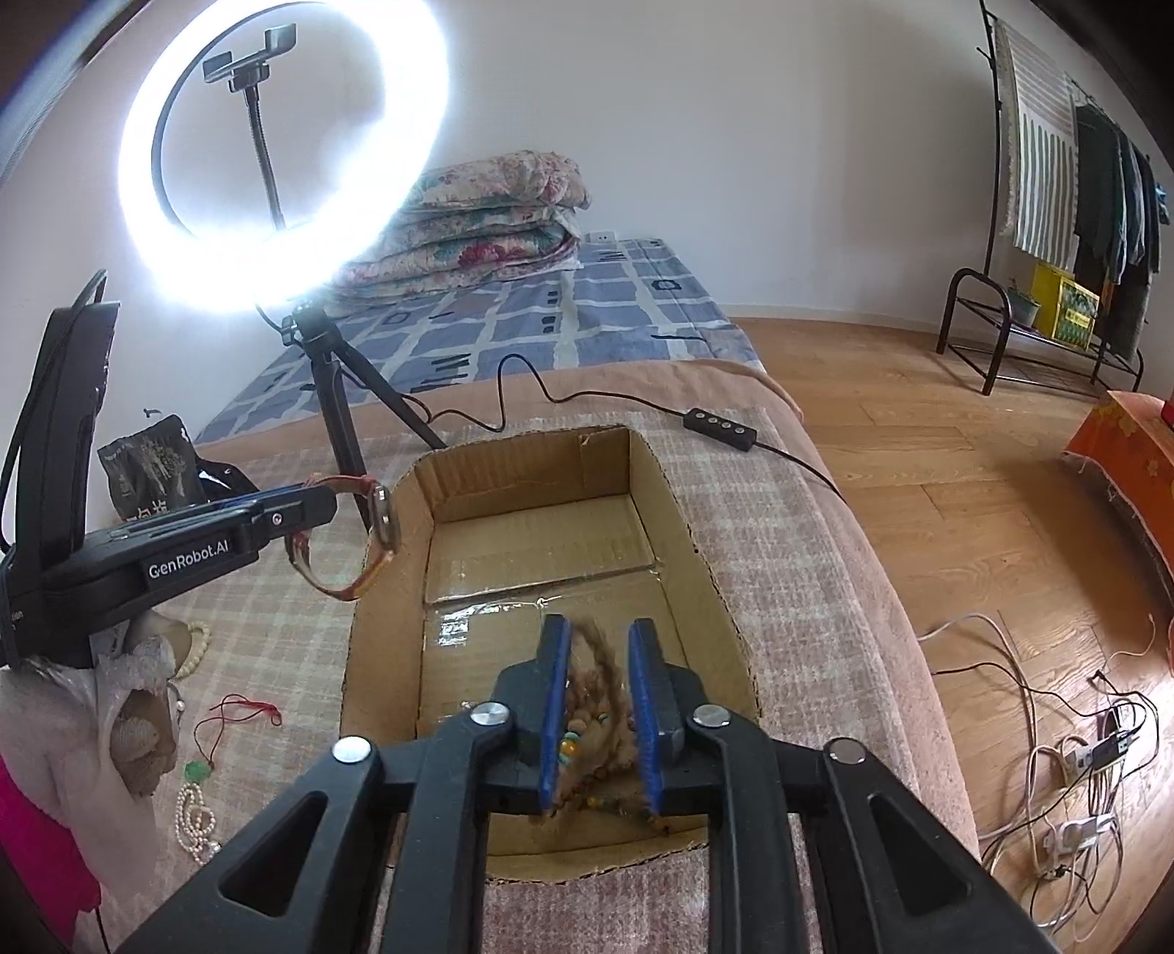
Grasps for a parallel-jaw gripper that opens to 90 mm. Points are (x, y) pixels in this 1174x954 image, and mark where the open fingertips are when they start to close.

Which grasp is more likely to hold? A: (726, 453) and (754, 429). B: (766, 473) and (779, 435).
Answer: A

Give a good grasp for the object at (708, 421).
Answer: [[686, 443], [751, 423]]

